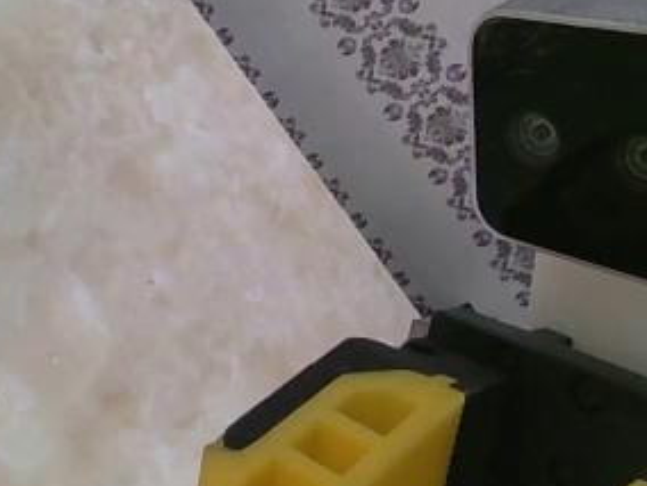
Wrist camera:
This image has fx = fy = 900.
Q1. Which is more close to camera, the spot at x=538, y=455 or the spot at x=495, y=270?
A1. The spot at x=538, y=455

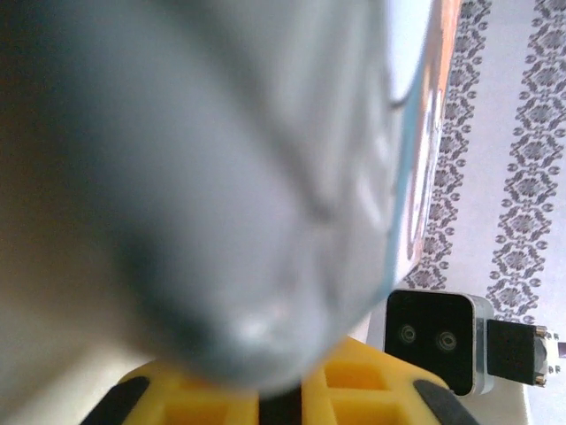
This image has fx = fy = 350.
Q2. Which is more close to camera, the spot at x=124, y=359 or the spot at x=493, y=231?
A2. The spot at x=124, y=359

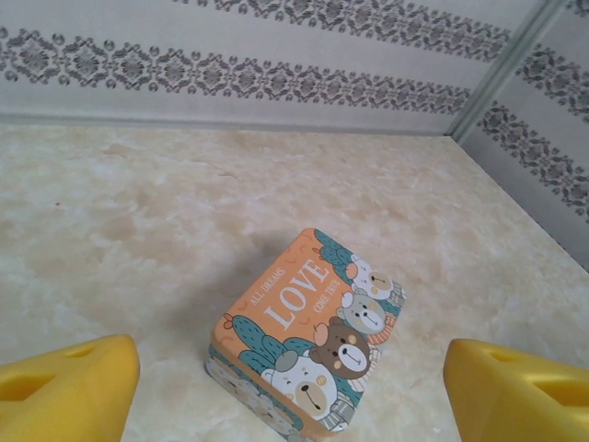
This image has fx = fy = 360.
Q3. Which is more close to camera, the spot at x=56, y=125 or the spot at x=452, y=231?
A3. The spot at x=56, y=125

